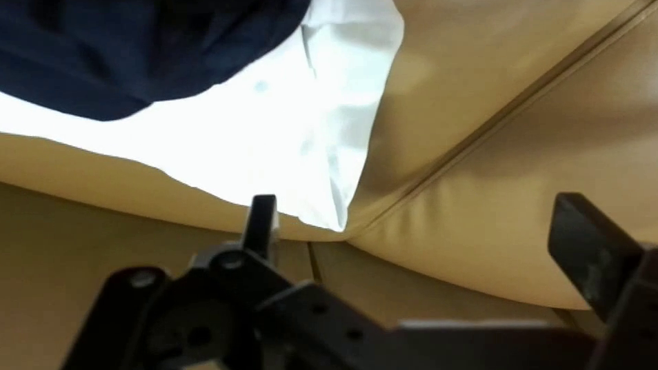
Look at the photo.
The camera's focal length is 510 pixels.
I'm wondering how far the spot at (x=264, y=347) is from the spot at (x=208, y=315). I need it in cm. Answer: 2.1 cm
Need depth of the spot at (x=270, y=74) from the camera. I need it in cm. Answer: 26.8 cm
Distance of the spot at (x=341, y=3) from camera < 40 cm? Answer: yes
